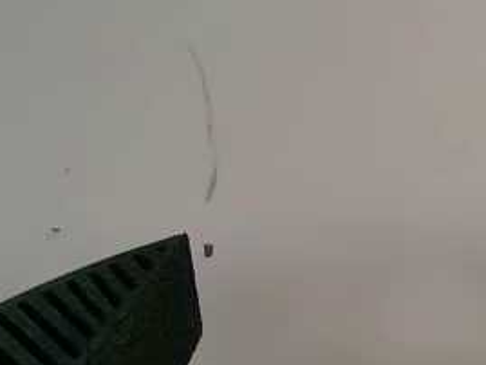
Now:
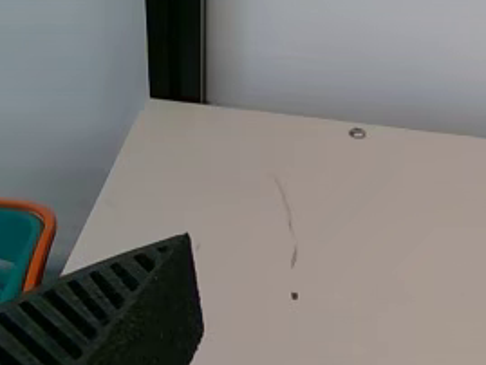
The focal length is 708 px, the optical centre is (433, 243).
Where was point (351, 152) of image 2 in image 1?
[303, 7]
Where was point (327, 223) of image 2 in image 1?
[265, 121]
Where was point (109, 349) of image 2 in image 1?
on the gripper
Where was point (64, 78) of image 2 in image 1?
out of view
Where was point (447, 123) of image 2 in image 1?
out of view
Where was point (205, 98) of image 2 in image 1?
out of view
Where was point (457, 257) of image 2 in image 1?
[448, 174]
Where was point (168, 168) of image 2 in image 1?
[34, 33]
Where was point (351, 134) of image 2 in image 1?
out of view
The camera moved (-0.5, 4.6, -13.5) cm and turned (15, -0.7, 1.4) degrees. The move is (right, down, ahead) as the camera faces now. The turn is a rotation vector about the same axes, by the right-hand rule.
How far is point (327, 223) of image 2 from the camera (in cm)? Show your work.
Match in image 1: (265, 121)
Lens distortion: small
Without the rotation = (265, 121) rotated by (-15, 0.7, -1.4) degrees = (275, 312)
Parallax in y = 312 - 223 = 89 px
Pixels from centre = 312 - 243 = 69 px
Depth = (focal length * move down - pixels from centre * move ahead) / parallax = (708 * 4.6 - 69 * (-13.5)) / 89 = (3256.8 - (-931.5)) / 89 = 4188.3 / 89 = 47.1 cm
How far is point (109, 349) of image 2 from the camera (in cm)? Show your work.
Match in image 1: it moves with the camera, so can't triangulate
Depth by eye: about 10.2 cm
